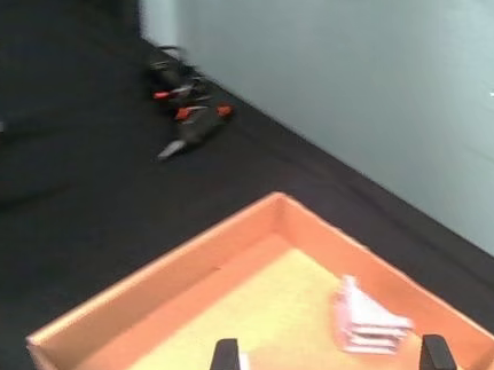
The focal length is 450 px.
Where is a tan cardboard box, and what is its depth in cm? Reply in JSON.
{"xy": [257, 278], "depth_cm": 34.0}
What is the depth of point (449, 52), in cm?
63.3
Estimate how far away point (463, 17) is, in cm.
60.4
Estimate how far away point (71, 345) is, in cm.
25.1
